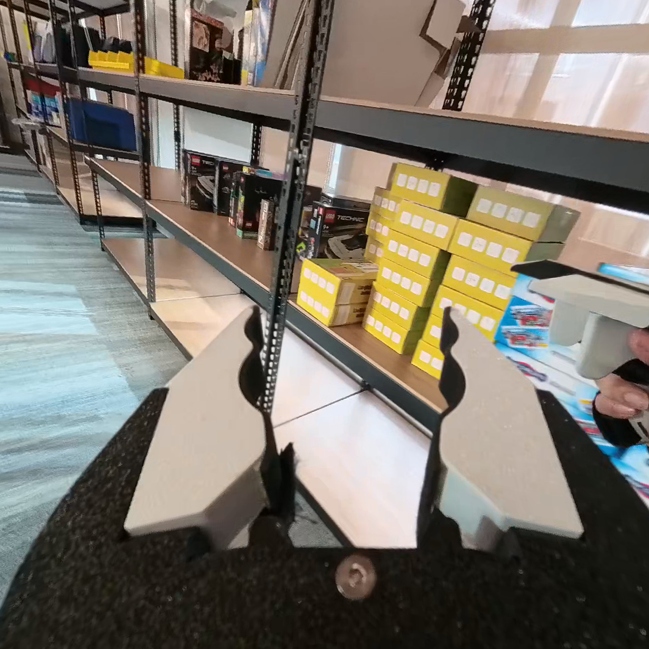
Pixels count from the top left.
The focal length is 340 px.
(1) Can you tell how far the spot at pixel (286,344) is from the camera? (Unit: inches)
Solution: Approx. 78.1 inches.
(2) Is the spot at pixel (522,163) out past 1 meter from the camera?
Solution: No.
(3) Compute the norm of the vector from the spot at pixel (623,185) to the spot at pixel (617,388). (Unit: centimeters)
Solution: Approx. 35.7 centimeters.
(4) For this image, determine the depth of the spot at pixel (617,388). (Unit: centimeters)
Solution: Approx. 21.8 centimeters.
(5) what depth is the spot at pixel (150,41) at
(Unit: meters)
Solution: Approx. 3.078 meters.
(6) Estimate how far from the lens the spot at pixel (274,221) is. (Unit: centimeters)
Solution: Approx. 144.3 centimeters.
